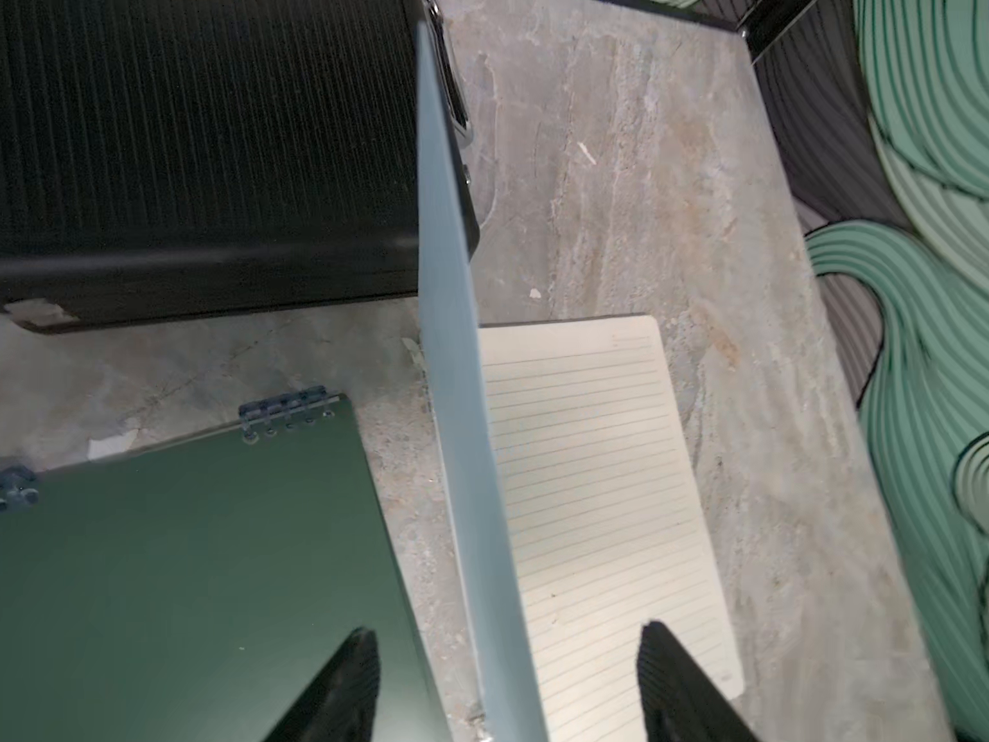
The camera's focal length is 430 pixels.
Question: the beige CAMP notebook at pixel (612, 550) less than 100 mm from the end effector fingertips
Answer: No.

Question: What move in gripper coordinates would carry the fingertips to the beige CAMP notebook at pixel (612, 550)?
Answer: The hand-frame displacement from the fingertips to the beige CAMP notebook at pixel (612, 550) is 7.0 cm to the right, 13.0 cm down and 15.1 cm forward.

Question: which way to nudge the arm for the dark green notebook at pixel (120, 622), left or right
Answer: It's left for the dark green notebook at pixel (120, 622).

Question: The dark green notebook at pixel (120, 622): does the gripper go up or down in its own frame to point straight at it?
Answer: For pointing at the dark green notebook at pixel (120, 622), the required vertical shift in gripper coordinates is down.

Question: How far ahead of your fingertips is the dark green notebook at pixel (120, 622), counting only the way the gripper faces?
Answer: 6.7 cm from the fingertips.

